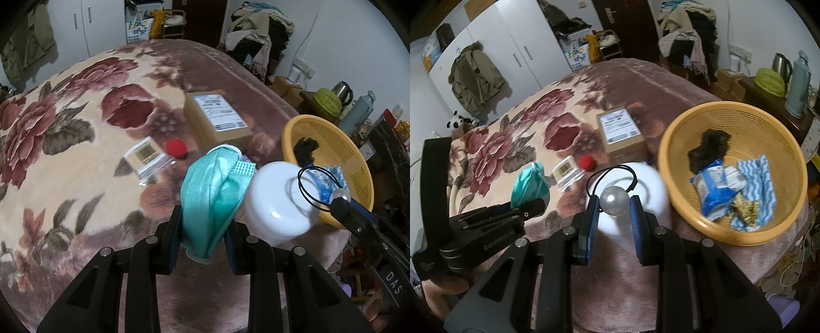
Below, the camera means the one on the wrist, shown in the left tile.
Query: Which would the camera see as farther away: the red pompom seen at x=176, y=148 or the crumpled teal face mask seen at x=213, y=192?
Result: red pompom
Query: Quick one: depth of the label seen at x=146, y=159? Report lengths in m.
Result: 0.300
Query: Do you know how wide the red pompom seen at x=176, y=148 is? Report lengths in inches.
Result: 1.8
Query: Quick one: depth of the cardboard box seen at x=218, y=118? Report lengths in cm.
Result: 31.2
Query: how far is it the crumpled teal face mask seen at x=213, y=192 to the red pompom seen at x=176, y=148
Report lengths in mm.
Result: 235
